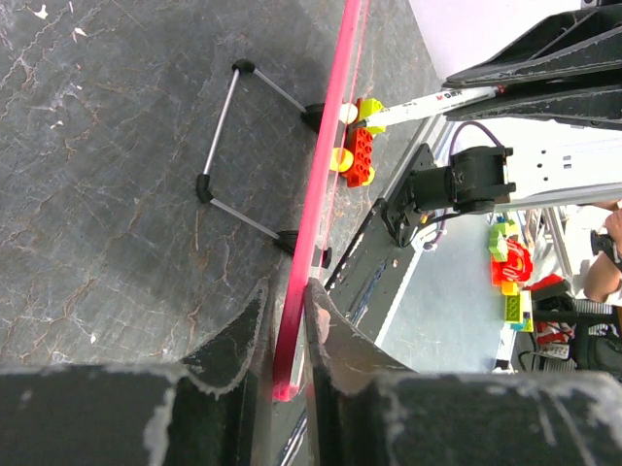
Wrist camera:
<question>What is the distance between the spot at pixel (493,88) and the spot at pixel (589,31), measured point to point?
[a] 10.9 cm
[b] 5.5 cm
[c] 42.3 cm
[d] 21.4 cm</question>
<answer>[b] 5.5 cm</answer>
<question>Is distance camera to the spot at pixel (587,325) smaller than 500 cm?
[a] No
[b] Yes</question>
<answer>[b] Yes</answer>
<question>What's the distance from my viewpoint to the spot at pixel (251,212)?
[a] 41.0 cm
[b] 57.8 cm
[c] 29.0 cm
[d] 20.6 cm</question>
<answer>[a] 41.0 cm</answer>
